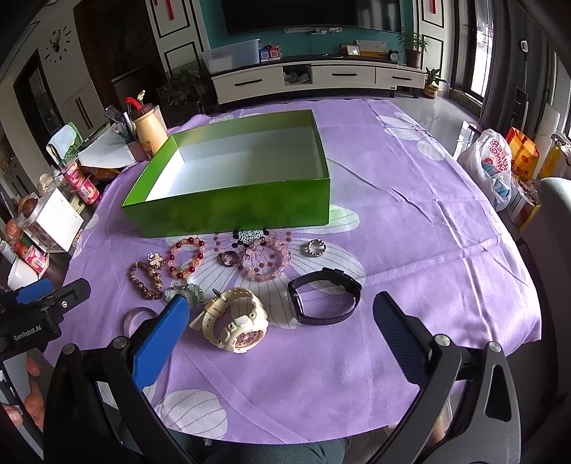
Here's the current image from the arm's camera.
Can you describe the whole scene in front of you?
You are looking at a table covered with a purple cloth with pale leaf-like patterns, where bracelets and other small accessories lie in front of a green box with a white inside. Cluttered items such as a pen holder and bags sit around the edges. Behind the table is a room with a long white cabinet, a television on a teal wall and some potted plants.

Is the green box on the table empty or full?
Empty

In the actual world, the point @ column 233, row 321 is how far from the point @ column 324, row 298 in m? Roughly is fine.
0.09 meters

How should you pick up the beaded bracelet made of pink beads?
Pinch its beads gently and lift slowly, without stretching it.

